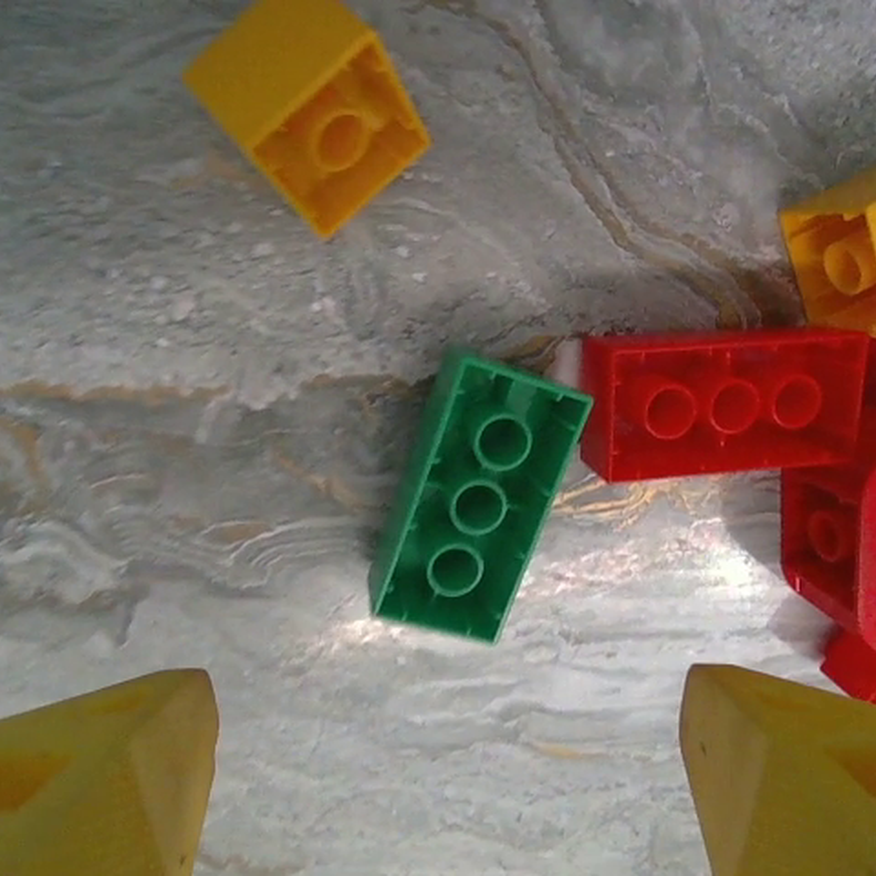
After mirroring the image top-to-bottom, is the red brick near x=723, y=402 on the right or left side?
[a] left
[b] right
Answer:
b
Leave the leftmost of the two items and take the other. Which one gets taken, the green brick near x=480, y=497 or the red brick near x=723, y=402?
[a] the green brick
[b] the red brick
Answer:
b
